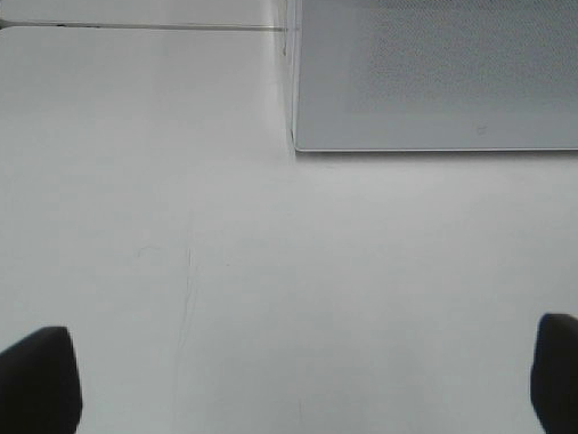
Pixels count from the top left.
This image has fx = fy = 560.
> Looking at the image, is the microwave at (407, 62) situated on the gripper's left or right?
Right.
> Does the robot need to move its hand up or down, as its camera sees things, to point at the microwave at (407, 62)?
It's up.
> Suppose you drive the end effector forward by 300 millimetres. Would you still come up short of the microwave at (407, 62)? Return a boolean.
True
